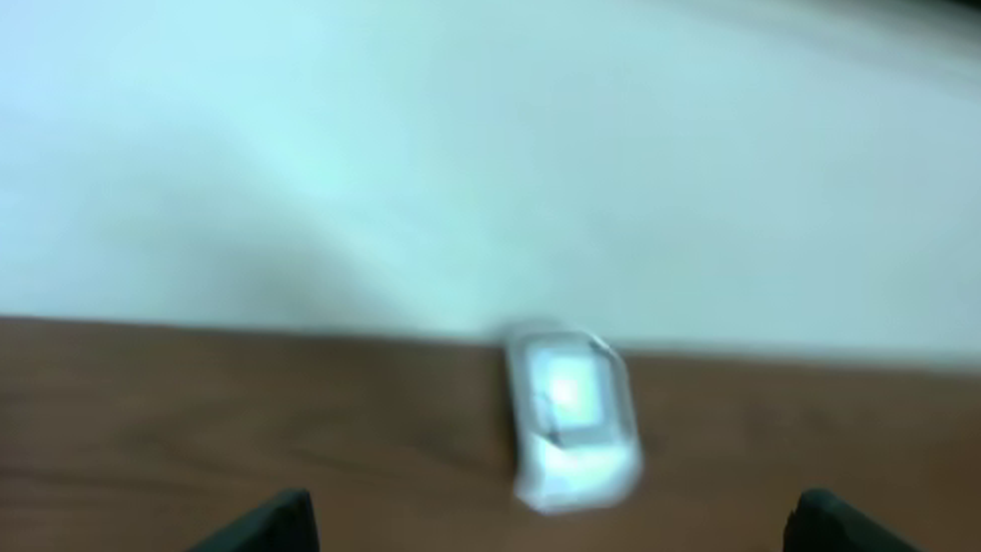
the scanner at x=570, y=419 left or right of hand: right
the scanner at x=570, y=419 approach depth from the fingertips: 359mm
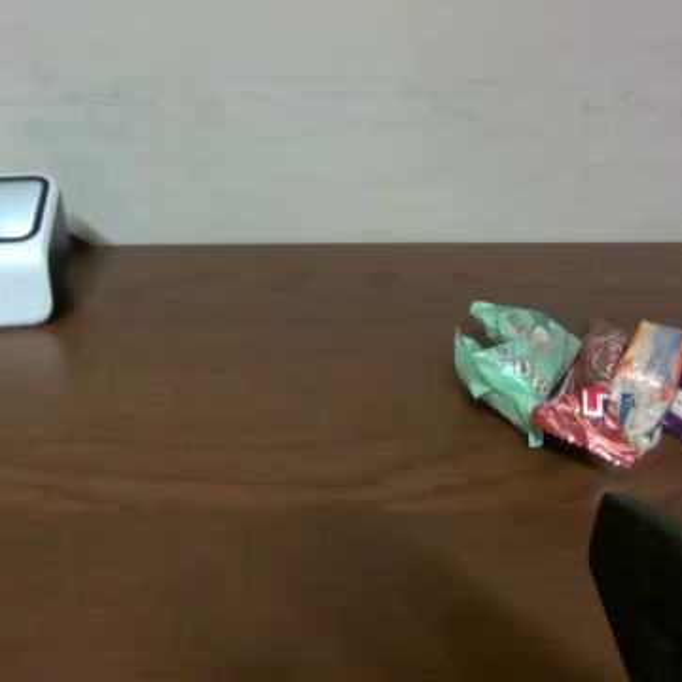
the scanner at x=0, y=251 left or right of hand: left
the scanner at x=0, y=251 approach depth from the fingertips: 362mm
